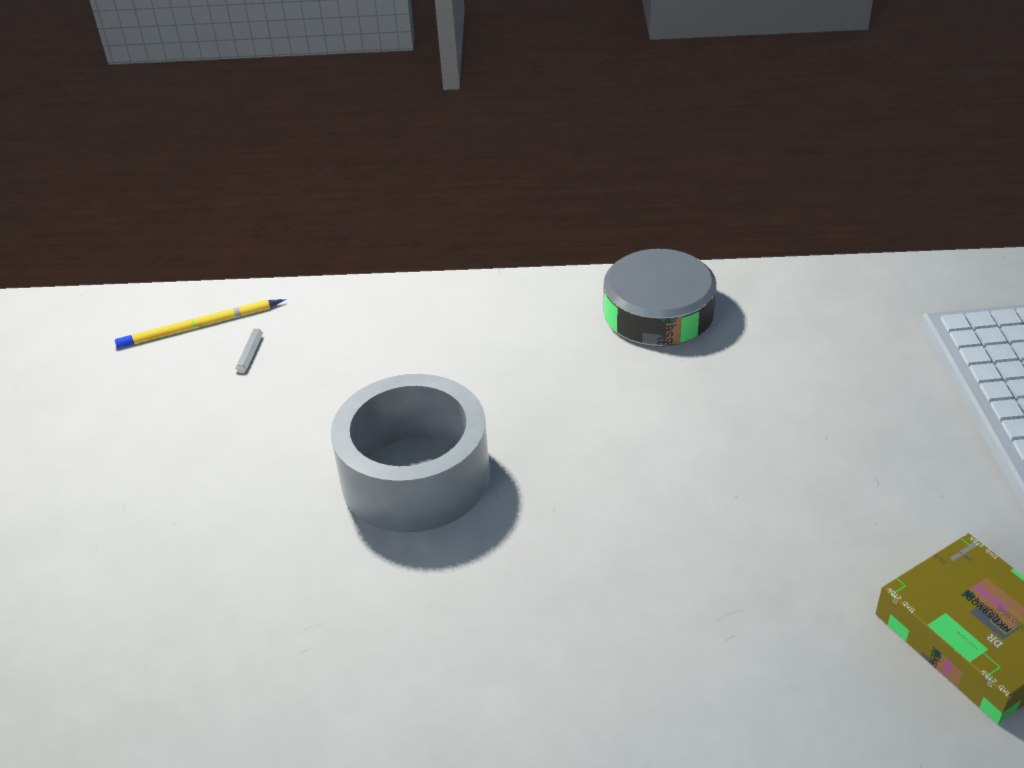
Q1. What distance is the pen @ x=196, y=322 from the camera at (millimetres)? No need to be exact. Tell me briefly.
A1. Approximately 938 millimetres.

Q2. Which is closer to where the photo was taken from, the can @ x=659, y=297 or the spot at pixel x=934, y=647? Tell me briefly.
A2. It's the spot at pixel x=934, y=647.

Q3. Next, the distance between the spot at pixel x=934, y=647 and the can @ x=659, y=297. [millimetres] No need to be exact. Tell me briefly.
A3. I get 329 millimetres.

Q4. Which sits closer to the camera, the spot at pixel x=804, y=421 or the spot at pixel x=229, y=636, in this frame? Tell me briefly.
A4. The spot at pixel x=229, y=636.

Q5. Looking at this photo, what's the depth of the spot at pixel x=174, y=11 (millimetres)? No need to be exact. Tell me briefly.
A5. About 2895 millimetres.

Q6. which one closer to camera, the spot at pixel x=403, y=88 or the spot at pixel x=711, y=586? Tell me briefly.
A6. The spot at pixel x=711, y=586 is in front.

Q7. what is distance of the spot at pixel x=962, y=196 to the camera
[millimetres] No need to be exact. Tell me briefly.
A7. Maybe 2370 millimetres.

